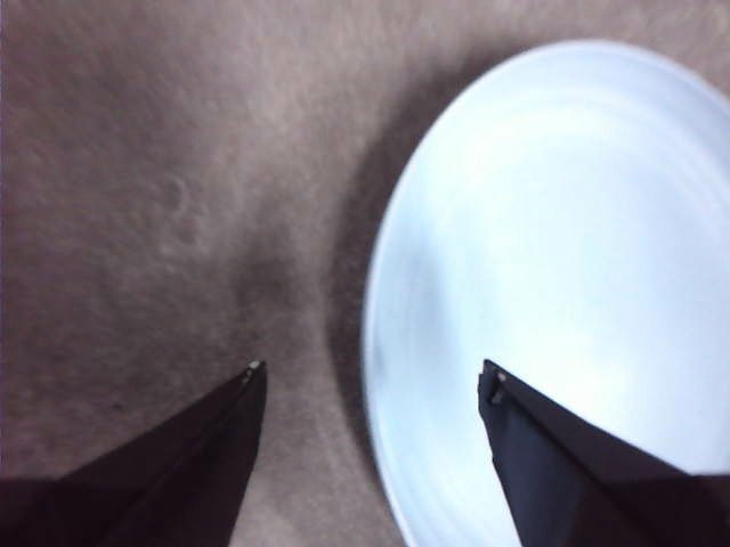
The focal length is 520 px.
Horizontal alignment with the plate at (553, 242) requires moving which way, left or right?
The plate at (553, 242) lies to the gripper's right.

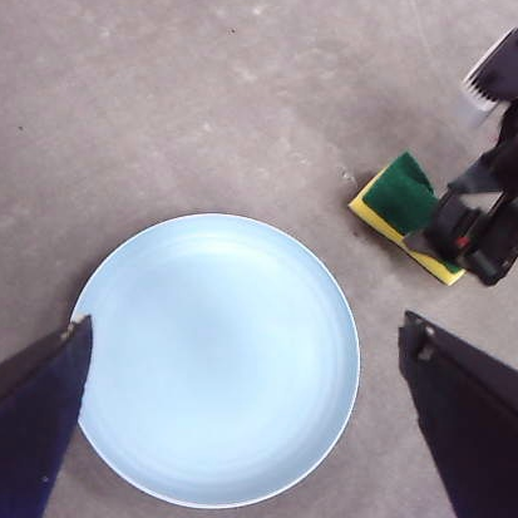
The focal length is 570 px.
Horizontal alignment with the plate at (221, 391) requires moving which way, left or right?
The plate at (221, 391) lies to the gripper's left.

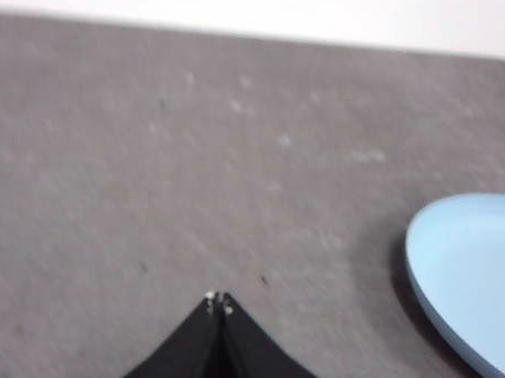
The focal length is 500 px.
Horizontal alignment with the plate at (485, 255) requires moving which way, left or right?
The plate at (485, 255) lies to the gripper's right.

